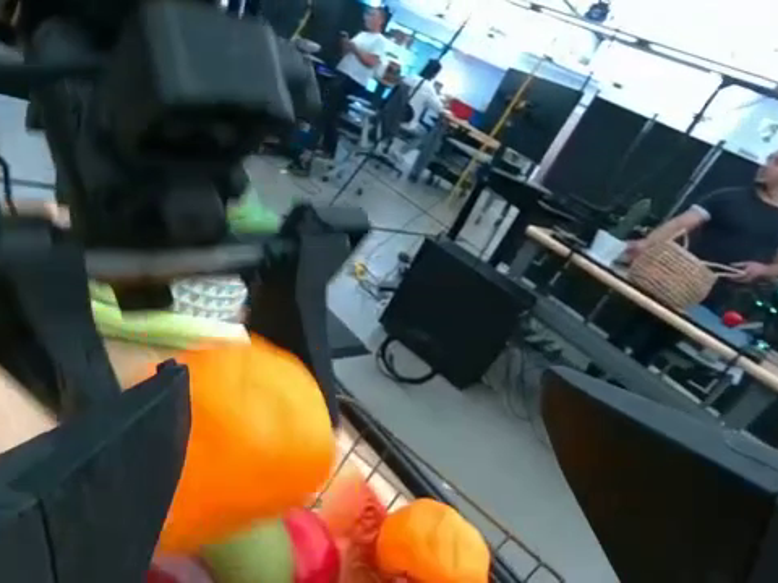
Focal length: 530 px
> Is the red fruit near (316, 553) leftwards compared to the claw? (Y/N)
Y.
> What's the along-axis gap between the gripper tips and the red fruit near (316, 553)? Give it in centimetres.
Roughly 16.9 cm.
